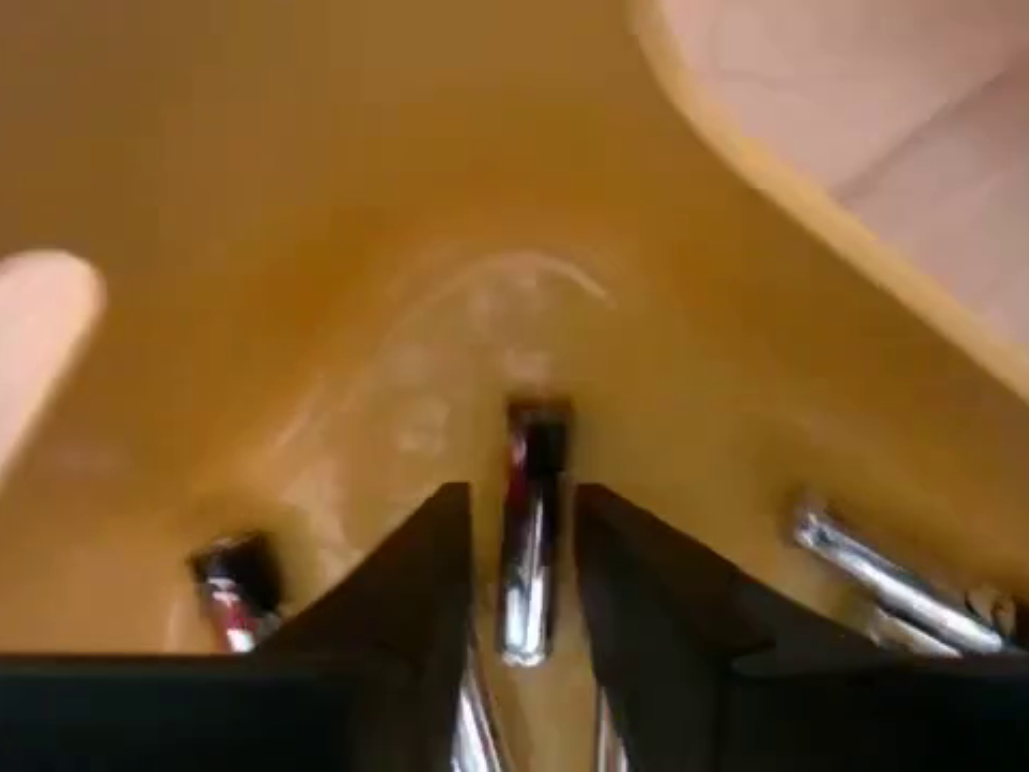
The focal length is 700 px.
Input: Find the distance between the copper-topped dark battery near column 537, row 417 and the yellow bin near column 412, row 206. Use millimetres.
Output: 38 mm
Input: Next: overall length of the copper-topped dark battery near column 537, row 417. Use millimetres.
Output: 42 mm
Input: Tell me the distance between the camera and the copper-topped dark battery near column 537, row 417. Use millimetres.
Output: 108 mm
